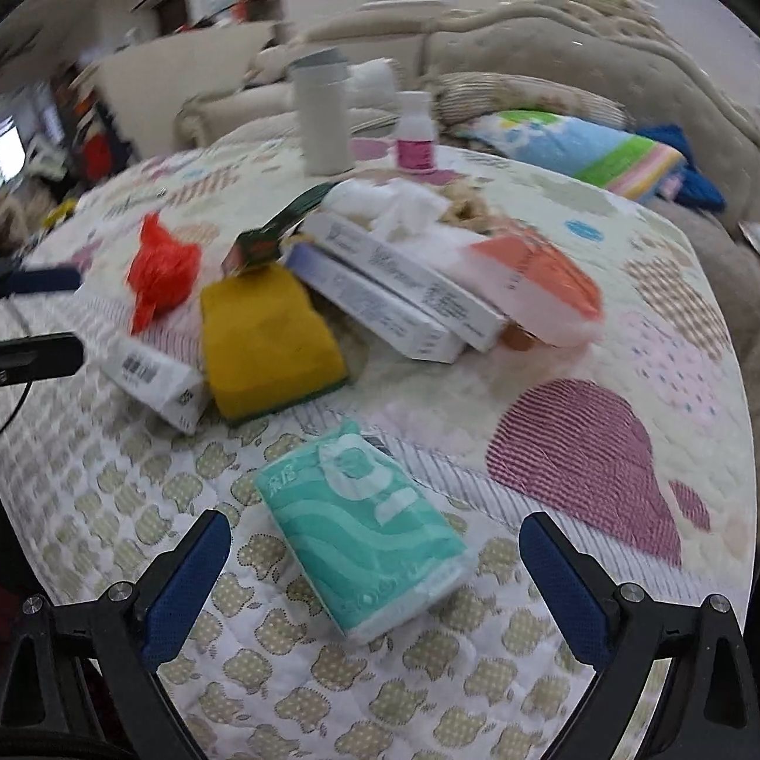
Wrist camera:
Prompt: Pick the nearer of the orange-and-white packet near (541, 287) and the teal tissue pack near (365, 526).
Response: The teal tissue pack.

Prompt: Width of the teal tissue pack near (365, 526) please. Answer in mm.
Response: 48 mm.

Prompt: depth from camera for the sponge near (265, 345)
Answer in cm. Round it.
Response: 16 cm.

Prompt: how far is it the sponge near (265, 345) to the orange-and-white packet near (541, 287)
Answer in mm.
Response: 132 mm.

